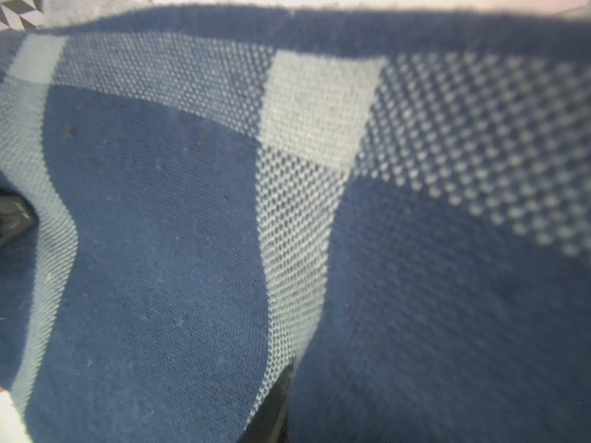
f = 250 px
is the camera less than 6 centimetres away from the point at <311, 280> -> Nope.
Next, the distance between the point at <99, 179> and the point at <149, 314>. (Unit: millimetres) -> 58 millimetres.
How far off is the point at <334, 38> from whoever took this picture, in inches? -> 2.4 inches.
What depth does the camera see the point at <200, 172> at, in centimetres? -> 8.8 centimetres.
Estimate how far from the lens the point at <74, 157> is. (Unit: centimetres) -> 11.6 centimetres.
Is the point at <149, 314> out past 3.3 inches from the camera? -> Yep.
